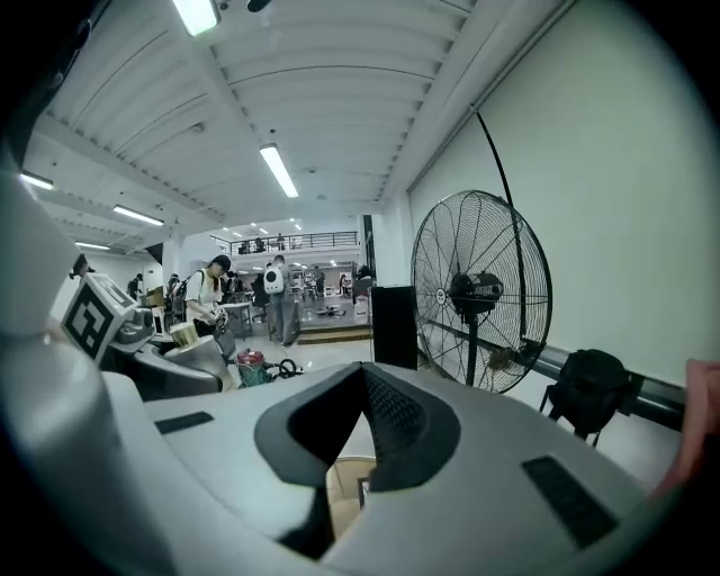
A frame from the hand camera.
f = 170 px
Does the surface at x=370, y=205 sit beyond the 5 ft mark from the camera? (Y/N) Answer: Y
how far away is the surface at x=455, y=140 from the camera in this shot Answer: 4.5 ft
Find the distance between the surface at x=331, y=363 and the camera. Answer: 7.4 ft
Compared with the surface at x=434, y=181, is the surface at x=279, y=296 farther from the camera? (Y/N) Answer: Y
Along the viewing direction, how far away is the surface at x=242, y=358? Answer: 5.0 ft
Can you estimate how far the surface at x=370, y=205 is from the surface at x=455, y=140? Answer: 8.3 ft
The surface at x=434, y=181 from the surface at x=331, y=363, distance? Answer: 9.3 ft
